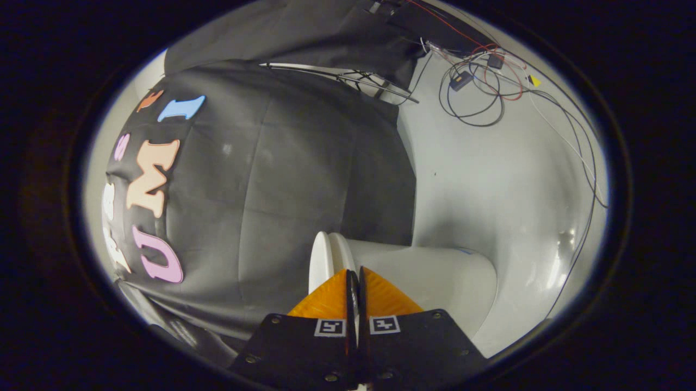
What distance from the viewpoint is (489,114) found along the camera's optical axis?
33.6cm

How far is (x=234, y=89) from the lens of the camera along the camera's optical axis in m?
0.516

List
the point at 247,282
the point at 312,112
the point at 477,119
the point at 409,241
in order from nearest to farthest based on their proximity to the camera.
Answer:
the point at 477,119, the point at 247,282, the point at 312,112, the point at 409,241

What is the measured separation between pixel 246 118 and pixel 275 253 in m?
0.633

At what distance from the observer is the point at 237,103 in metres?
0.531

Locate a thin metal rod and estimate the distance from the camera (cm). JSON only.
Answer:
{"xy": [337, 76], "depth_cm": 69.1}

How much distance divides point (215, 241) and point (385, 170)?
2.579 feet

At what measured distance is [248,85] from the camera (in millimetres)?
547

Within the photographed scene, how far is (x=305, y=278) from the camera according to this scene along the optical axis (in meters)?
0.637

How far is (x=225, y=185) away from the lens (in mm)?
550

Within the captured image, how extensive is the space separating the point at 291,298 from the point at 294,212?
0.423 meters

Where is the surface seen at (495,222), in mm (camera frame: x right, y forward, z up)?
(378, 356, -59)

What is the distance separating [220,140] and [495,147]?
946 mm

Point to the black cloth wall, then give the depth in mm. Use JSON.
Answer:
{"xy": [283, 179], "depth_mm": 616}

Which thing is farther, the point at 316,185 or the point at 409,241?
the point at 409,241

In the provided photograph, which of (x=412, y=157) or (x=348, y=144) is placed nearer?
(x=348, y=144)

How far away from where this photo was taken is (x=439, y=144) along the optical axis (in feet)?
2.006

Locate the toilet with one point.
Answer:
[429, 277]

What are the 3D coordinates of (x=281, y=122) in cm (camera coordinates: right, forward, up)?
(-27.7, 60.4, 36.6)

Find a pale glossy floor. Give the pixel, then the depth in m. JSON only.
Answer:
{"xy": [489, 179], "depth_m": 0.383}

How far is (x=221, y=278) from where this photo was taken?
526 mm
